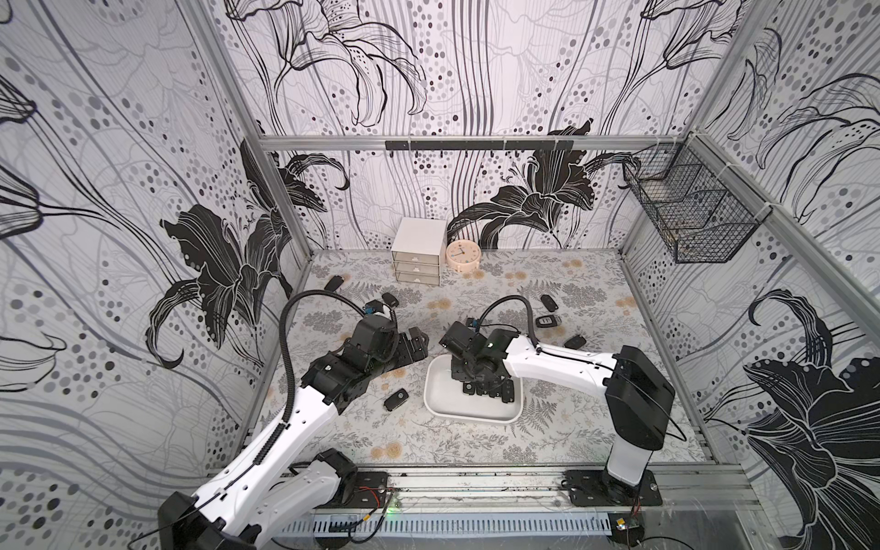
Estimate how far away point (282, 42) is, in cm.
76.3
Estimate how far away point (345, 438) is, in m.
0.831
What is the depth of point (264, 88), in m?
0.836
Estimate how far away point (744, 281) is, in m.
0.778
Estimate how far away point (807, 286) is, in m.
0.641
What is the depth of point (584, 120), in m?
0.916
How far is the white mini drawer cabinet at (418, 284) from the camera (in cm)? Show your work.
Edges: (396, 282), (440, 286)
True size ≈ 15.5 cm
Size in pixels = √((440 − 396)² + (286 − 282)²) = 44 px
Focal length ≈ 340 px
Distance = focal length × true size ÷ size in pixels = 340 × 15.5 ÷ 44 = 119.8 cm
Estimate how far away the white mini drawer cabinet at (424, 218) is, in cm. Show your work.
Edges: (402, 216), (446, 220)
True size ≈ 15.2 cm
Size in pixels = √((446 − 402)² + (220 − 216)²) = 44 px
Distance = focal length × true size ÷ size in pixels = 340 × 15.2 ÷ 44 = 117.5 cm
